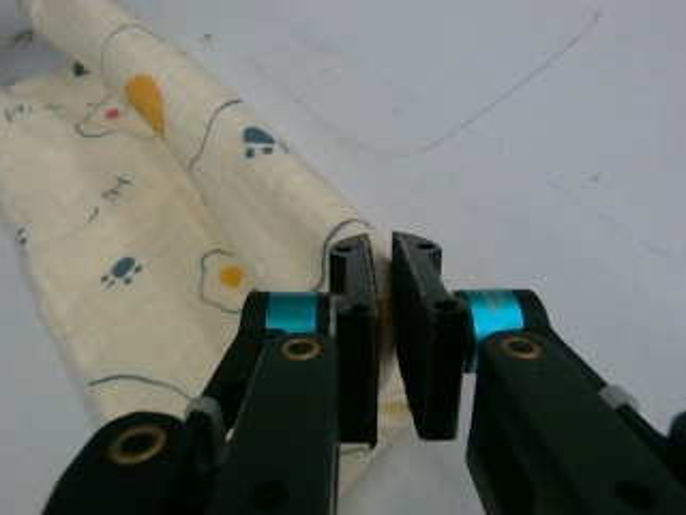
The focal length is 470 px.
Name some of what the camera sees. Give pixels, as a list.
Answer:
- cream fabric (200, 202)

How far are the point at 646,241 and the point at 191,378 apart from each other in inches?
6.19

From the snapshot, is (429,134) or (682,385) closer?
(682,385)

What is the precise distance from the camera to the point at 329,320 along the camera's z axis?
83mm

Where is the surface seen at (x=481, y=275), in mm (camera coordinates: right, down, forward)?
(46, 6, 158)

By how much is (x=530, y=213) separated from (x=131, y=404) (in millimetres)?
154

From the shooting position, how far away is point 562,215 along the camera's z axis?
165mm

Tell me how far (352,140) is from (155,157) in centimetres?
9.5

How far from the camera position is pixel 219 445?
2.55 inches

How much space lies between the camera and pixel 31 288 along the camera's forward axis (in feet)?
0.634

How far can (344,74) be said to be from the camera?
23.0 centimetres

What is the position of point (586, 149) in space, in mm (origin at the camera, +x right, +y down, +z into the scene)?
(92, -41, 178)

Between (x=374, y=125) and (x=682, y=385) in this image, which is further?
(x=374, y=125)

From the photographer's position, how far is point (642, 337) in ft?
0.451

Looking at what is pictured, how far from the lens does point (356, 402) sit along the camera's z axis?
0.078 meters

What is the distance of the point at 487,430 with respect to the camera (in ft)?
0.229

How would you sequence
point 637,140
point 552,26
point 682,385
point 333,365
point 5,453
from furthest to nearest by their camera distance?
point 552,26 > point 637,140 > point 5,453 > point 682,385 > point 333,365

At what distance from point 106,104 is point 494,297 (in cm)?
24.7
